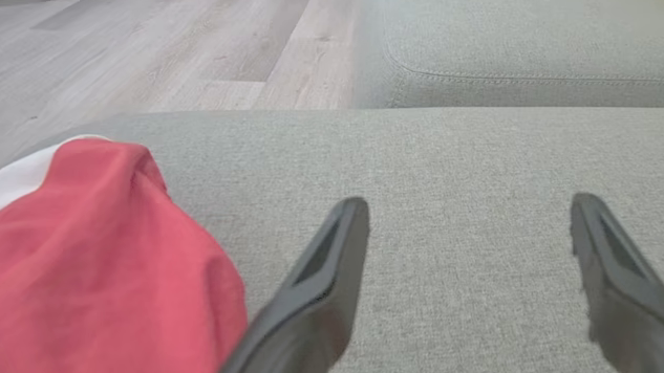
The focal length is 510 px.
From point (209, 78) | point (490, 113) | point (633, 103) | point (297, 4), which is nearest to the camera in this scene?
point (490, 113)

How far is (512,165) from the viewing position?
31.6 centimetres

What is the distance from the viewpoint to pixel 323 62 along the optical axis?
1432 mm

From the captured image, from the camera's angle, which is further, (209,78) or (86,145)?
(209,78)

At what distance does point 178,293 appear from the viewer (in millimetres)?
208

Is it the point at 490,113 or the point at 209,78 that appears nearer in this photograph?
the point at 490,113

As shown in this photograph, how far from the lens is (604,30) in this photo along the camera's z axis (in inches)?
23.16

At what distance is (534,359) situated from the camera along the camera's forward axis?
19.7cm

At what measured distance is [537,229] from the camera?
0.846 ft

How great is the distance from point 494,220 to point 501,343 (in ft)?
0.263

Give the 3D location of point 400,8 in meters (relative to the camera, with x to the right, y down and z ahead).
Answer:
(0.093, -0.248, 0.706)

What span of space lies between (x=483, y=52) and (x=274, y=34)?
45.18 inches

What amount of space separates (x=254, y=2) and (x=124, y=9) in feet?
1.322

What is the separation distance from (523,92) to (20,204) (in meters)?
0.470

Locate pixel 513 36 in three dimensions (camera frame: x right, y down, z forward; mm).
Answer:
(217, -184, 588)

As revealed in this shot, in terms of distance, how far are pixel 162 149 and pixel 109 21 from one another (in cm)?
155.4

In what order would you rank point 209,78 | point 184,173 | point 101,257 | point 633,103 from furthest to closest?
point 209,78
point 633,103
point 184,173
point 101,257

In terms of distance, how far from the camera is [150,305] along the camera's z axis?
206 mm

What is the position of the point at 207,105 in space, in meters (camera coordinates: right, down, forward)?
(-0.268, -0.183, 1.242)

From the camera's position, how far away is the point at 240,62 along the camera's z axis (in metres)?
1.445

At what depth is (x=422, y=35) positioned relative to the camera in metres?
0.615

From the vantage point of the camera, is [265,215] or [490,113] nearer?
[265,215]

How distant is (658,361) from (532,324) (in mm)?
158
